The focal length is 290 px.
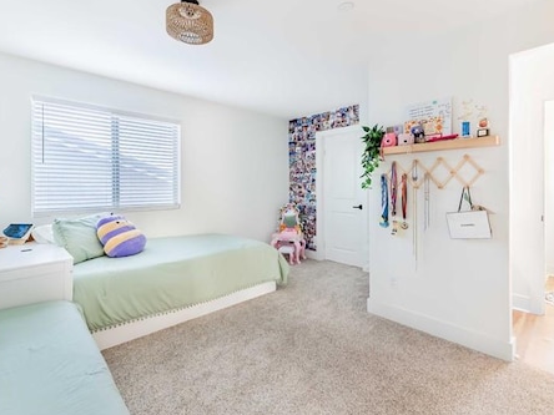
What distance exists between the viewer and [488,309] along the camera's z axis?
2.15 m

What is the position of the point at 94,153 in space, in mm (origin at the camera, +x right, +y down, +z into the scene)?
(-1975, -591, 2994)

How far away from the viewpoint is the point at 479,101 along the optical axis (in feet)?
6.84

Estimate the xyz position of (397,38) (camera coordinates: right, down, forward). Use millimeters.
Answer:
(959, -1370, 2245)

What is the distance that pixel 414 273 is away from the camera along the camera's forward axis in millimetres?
2493

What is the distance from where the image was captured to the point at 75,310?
1677mm

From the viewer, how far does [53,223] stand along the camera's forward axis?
2.56 m

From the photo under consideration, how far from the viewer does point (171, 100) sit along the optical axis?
11.5 ft

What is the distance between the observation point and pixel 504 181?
6.66 ft

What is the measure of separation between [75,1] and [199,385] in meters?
2.49

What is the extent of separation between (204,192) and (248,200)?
0.79m

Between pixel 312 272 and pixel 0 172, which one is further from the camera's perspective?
pixel 312 272

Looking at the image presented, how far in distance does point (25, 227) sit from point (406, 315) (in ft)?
10.8

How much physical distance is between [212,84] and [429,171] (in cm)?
239

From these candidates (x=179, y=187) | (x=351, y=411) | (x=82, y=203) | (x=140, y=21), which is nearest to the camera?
(x=351, y=411)

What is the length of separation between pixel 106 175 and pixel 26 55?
1.27 m

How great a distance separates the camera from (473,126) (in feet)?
6.96

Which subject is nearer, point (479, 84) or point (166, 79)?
point (479, 84)

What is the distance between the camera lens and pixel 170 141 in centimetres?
359

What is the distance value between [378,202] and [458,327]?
1.10 meters

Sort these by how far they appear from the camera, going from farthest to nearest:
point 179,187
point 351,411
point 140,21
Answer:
point 179,187 > point 140,21 > point 351,411

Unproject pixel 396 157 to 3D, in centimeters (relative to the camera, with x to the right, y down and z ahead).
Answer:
(103, -45, 252)

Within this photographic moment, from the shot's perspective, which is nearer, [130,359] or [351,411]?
[351,411]
